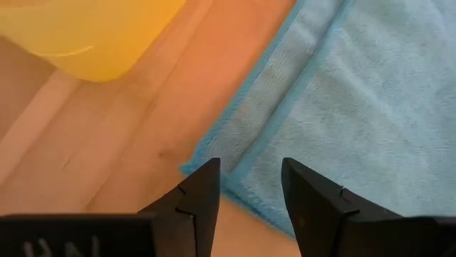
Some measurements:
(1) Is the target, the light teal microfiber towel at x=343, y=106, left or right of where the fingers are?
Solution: right
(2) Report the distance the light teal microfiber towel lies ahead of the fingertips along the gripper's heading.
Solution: 4.5 cm
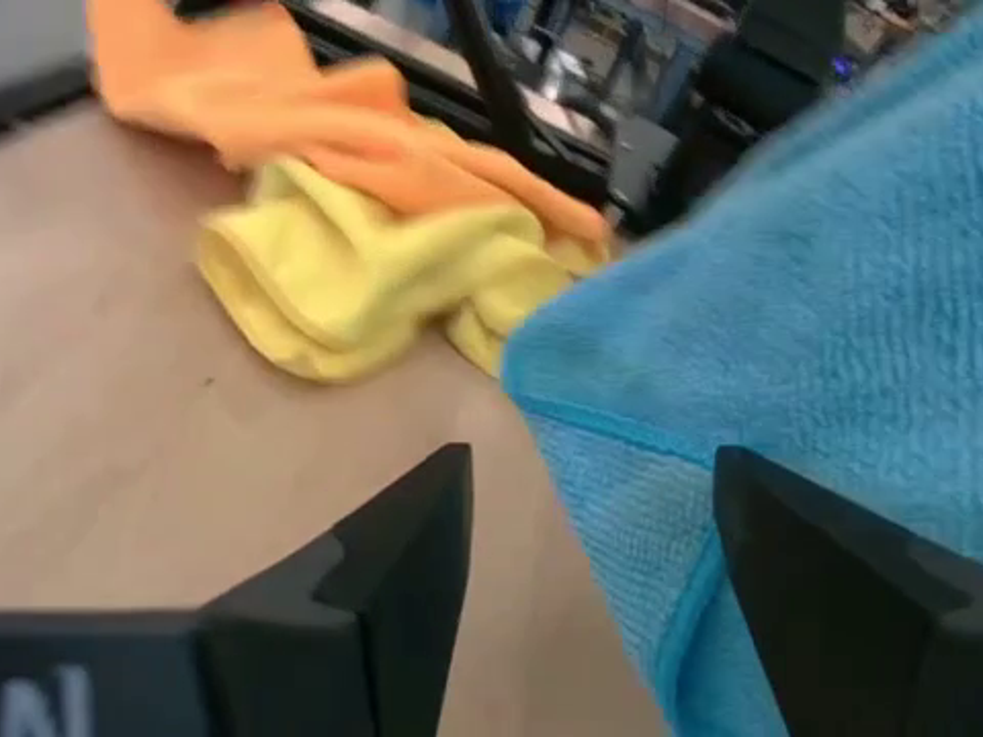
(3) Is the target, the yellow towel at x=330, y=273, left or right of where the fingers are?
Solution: left
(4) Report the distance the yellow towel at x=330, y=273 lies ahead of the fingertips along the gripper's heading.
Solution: 18.0 cm
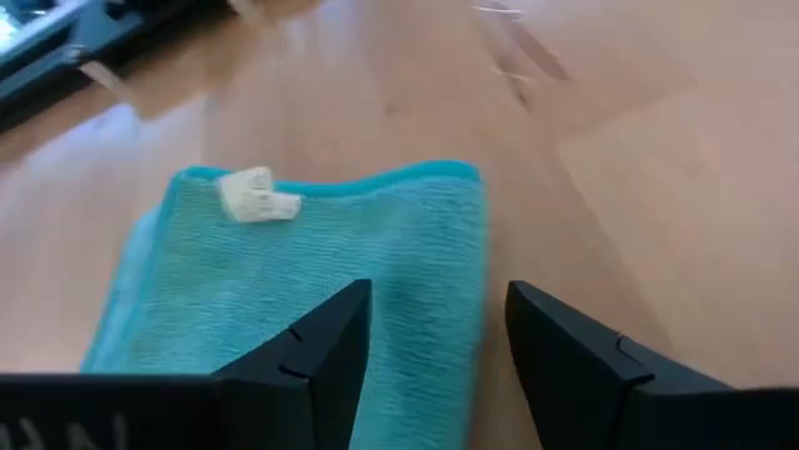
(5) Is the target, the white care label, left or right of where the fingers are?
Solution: left
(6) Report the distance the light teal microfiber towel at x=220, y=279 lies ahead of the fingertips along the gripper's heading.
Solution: 3.4 cm
